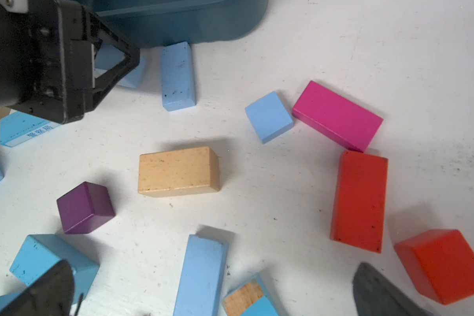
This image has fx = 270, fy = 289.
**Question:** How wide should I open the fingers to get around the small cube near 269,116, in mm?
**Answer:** 30 millimetres

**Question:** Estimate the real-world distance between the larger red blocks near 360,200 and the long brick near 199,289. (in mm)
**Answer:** 127 millimetres

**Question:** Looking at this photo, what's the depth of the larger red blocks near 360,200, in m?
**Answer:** 0.184 metres

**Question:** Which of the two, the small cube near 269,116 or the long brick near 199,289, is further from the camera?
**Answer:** the small cube

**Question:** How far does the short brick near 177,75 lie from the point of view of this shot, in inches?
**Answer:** 10.0 inches

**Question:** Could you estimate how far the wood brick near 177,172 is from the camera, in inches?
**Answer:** 8.1 inches

